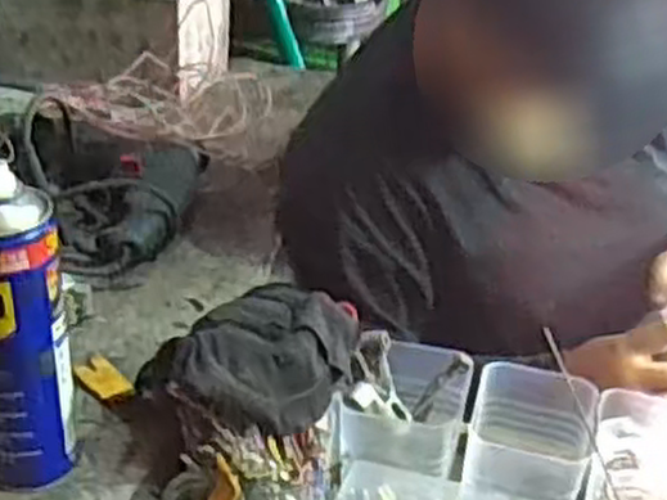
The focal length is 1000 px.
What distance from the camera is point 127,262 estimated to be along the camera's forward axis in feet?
2.899

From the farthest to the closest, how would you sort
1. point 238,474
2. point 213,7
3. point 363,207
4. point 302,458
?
point 213,7 → point 363,207 → point 302,458 → point 238,474

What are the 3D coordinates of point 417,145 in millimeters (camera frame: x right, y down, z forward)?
(78, -97, 983)

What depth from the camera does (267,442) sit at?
2.170ft

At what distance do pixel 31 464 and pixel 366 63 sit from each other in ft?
1.674

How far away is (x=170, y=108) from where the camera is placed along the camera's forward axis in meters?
1.100

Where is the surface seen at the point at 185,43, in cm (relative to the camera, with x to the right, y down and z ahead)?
(-17.8, -24.4, 121.8)

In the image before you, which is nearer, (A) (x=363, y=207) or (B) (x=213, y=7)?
(A) (x=363, y=207)

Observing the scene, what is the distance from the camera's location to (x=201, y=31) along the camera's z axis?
1247mm

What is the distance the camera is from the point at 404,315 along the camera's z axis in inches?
37.72

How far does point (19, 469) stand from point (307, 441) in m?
0.197

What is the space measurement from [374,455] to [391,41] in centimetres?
42.0

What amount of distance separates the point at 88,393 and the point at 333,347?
0.636ft

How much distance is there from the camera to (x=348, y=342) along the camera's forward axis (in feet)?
2.369

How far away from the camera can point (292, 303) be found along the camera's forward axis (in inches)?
28.36

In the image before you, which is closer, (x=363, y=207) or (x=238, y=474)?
(x=238, y=474)

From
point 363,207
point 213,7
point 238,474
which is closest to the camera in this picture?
point 238,474

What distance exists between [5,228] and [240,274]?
370mm

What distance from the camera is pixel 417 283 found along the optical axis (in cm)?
94.9

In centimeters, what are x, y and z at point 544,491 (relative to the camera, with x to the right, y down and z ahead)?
(14.9, 17.2, 71.4)

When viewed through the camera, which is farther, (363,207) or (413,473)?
(363,207)

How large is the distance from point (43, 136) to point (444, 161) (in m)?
0.392

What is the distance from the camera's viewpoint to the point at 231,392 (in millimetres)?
632
